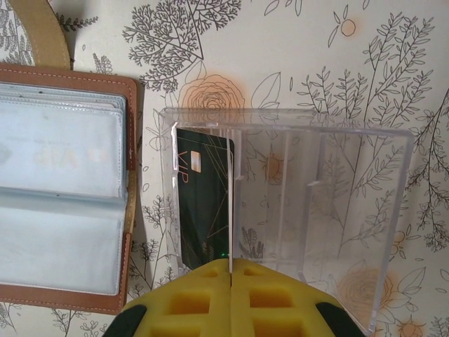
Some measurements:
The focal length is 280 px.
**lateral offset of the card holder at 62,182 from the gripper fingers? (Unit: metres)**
0.104 m left

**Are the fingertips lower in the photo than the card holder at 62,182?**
yes

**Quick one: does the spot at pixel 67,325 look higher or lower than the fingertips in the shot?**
lower

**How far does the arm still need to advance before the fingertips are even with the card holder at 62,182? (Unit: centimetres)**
8.3 cm

